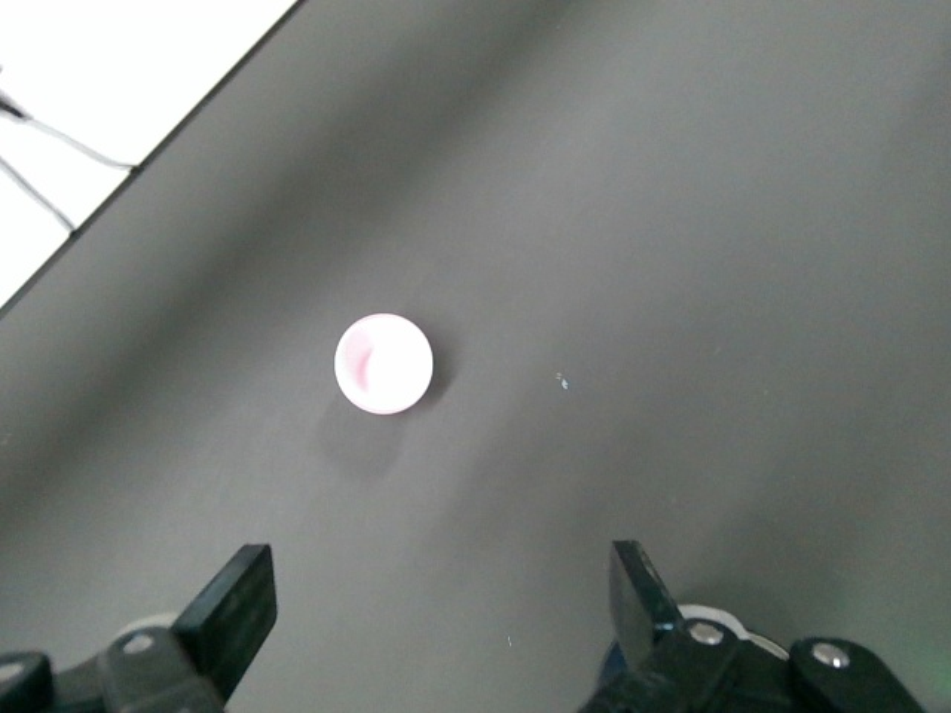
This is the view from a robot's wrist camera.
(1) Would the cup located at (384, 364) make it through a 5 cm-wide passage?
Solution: No.
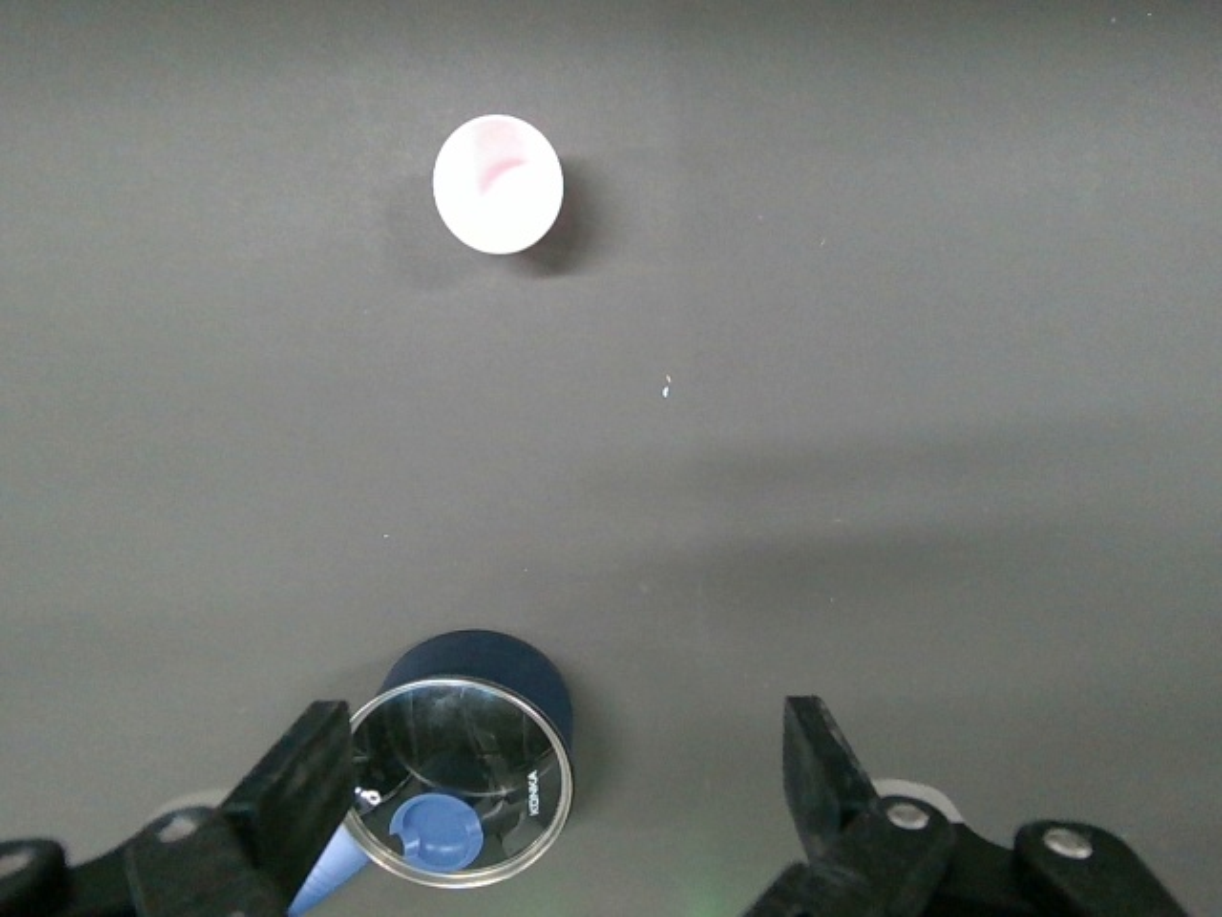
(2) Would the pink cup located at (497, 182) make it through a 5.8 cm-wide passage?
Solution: No.
